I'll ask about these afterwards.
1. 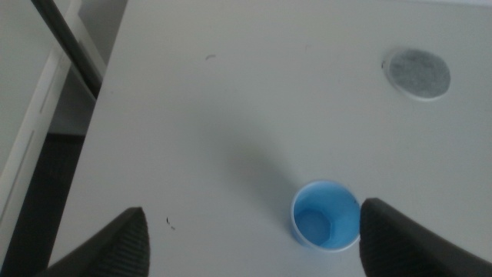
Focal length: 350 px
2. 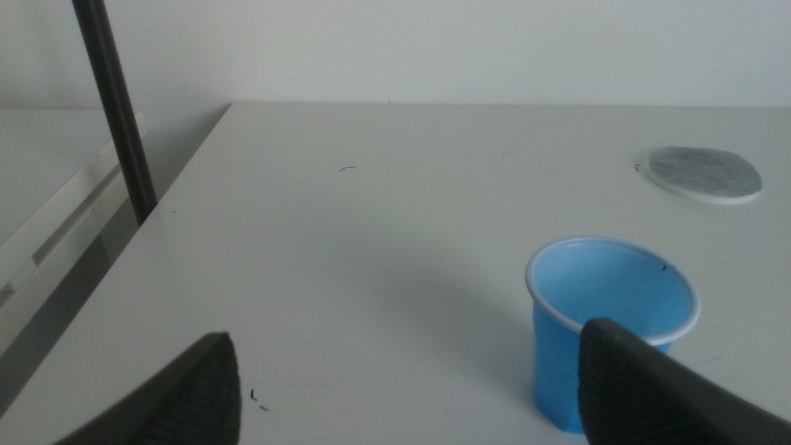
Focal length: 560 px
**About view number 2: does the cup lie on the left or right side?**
right

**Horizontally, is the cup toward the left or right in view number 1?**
right

